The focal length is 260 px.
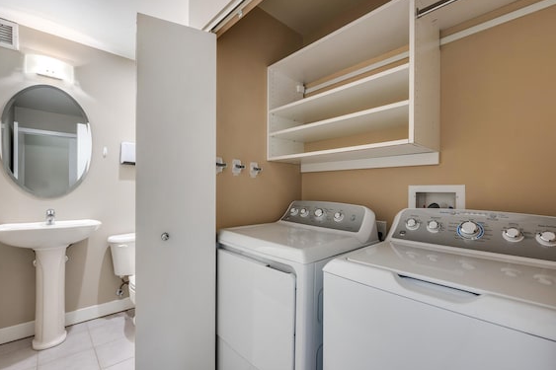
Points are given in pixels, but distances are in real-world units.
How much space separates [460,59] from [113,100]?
2882mm

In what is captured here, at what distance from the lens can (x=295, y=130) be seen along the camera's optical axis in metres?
1.73

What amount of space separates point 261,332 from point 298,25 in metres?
2.18

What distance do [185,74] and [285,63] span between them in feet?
2.51

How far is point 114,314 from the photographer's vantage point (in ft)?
8.28

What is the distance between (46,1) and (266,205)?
217 cm

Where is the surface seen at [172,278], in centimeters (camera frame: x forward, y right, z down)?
(132, -56, 49)

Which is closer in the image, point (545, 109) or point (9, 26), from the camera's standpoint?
point (545, 109)

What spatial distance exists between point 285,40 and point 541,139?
1.71 metres

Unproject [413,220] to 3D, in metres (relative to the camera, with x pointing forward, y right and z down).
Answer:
(1.31, 0.68, 0.18)

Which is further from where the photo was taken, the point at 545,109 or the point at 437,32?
the point at 437,32

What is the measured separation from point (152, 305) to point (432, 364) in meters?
1.19

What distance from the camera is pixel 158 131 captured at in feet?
4.22

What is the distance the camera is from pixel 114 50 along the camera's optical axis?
2534 millimetres

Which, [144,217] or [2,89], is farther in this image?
[2,89]

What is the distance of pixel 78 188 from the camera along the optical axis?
2354 mm

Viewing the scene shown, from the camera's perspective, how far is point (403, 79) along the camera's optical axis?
1.33 meters

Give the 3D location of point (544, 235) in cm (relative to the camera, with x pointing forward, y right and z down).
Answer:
(99, 100, 19)

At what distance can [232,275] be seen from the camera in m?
1.38

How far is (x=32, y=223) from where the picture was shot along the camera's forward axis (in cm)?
213

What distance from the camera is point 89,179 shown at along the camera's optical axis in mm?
2410

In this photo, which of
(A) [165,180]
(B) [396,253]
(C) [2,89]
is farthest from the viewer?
(C) [2,89]

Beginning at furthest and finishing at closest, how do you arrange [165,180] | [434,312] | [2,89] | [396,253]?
[2,89], [165,180], [396,253], [434,312]
